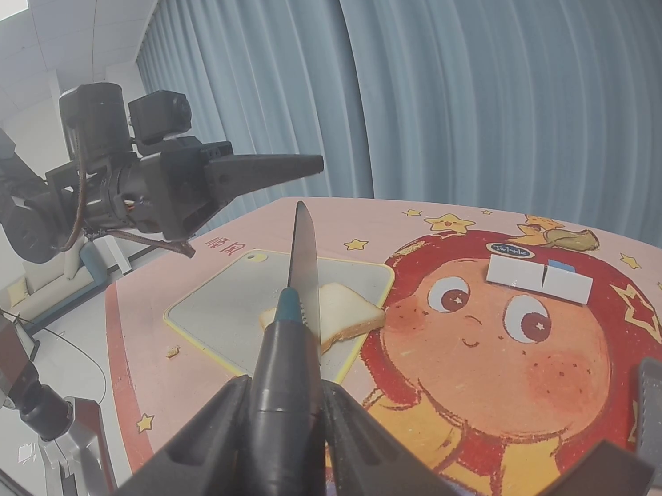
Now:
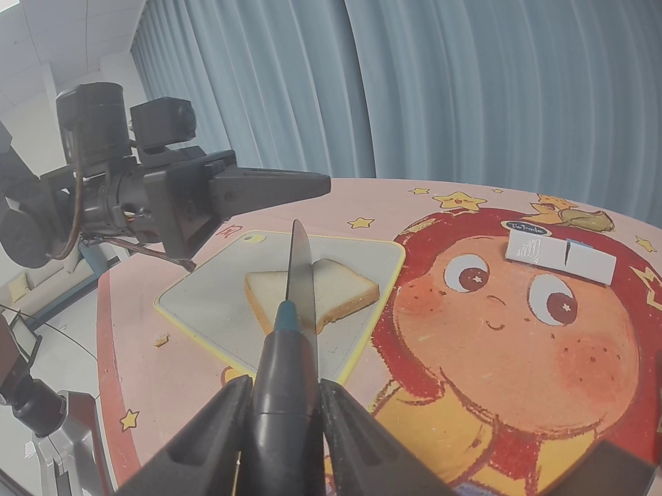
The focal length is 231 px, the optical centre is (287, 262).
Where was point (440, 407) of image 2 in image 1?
[416, 412]
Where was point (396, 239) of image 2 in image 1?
[387, 262]
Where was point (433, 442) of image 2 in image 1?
[409, 441]
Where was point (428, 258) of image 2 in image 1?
[415, 280]
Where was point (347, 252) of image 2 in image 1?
[342, 273]
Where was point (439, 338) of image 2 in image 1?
[419, 353]
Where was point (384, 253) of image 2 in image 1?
[375, 275]
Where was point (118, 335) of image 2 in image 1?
[129, 346]
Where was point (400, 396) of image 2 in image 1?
[382, 402]
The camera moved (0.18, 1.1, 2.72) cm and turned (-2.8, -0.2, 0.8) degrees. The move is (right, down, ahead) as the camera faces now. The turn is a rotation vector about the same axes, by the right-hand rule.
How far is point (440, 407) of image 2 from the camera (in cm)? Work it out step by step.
Match in image 1: (416, 412)
Lens distortion: too large to triangulate
Depth ~ 10.3 cm
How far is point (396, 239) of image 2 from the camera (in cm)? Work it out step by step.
Match in image 1: (387, 262)
Lens distortion: too large to triangulate
Depth ~ 26.0 cm
